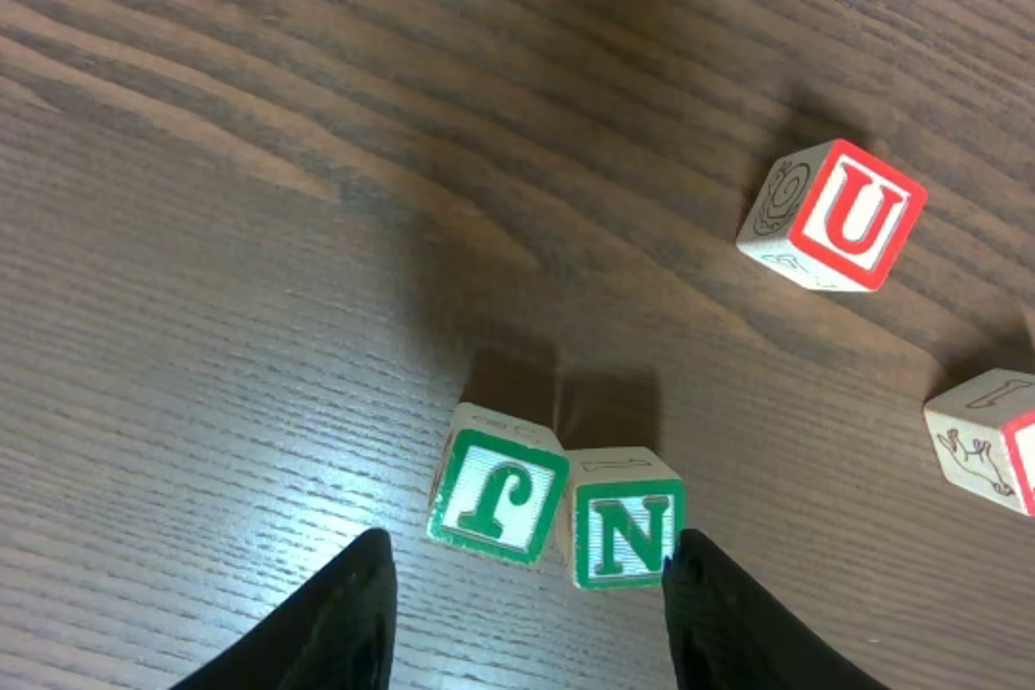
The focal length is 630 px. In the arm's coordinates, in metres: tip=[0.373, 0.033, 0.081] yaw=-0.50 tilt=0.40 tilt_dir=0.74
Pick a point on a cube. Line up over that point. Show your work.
Cube: pixel (503, 476)
Going straight down, the gripper lands at: (488, 462)
Gap right in the picture ≈ 0.004 m
Gap up in the picture ≈ -0.003 m
Picture right, in the arm's axes = (cos(yaw), sin(yaw)) = (cos(-0.50), sin(-0.50)) = (0.878, -0.479)
Picture up, in the arm's axes = (-sin(yaw), cos(yaw)) = (0.479, 0.878)
Move = gap right · picture right + gap up · picture up = 0.004 · (0.878, -0.479) + (-0.003) · (0.479, 0.878) = (0.002, -0.005) m
Target = tip + move = (0.373, 0.033) + (0.002, -0.005) = (0.375, 0.028) m
Distance to move = √(0.002² + (-0.005)²) = 0.005 m
Lined up already (within 0.02 m)? 0.005 < 0.02, so yes
